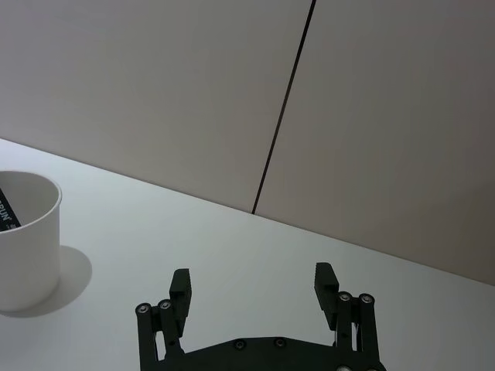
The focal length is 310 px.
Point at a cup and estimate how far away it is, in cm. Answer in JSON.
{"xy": [27, 243], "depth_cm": 24.5}
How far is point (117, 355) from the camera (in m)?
0.282
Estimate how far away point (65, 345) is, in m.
0.280
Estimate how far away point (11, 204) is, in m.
0.290
